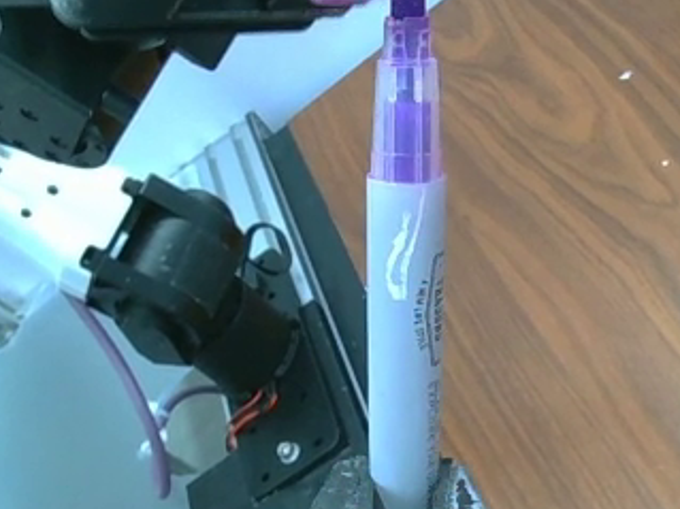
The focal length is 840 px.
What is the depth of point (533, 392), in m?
0.451
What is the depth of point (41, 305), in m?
0.781
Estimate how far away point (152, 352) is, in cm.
49.7
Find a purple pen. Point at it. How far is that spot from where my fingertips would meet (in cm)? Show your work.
Where the fingertips would meet: pixel (405, 480), depth ≈ 14.9 cm
Purple pen: pixel (403, 179), depth ≈ 11.2 cm
Forward = object depth - fingertip depth = 11.2 - 14.9 = -3.7 cm
Right of the fingertips ≈ 0.0 cm
Down from the fingertips ≈ -4.4 cm
Distance = √(forward² + right² + down²) = √((-3.7)² + 0.0² + (-4.4)²) = 5.7 cm
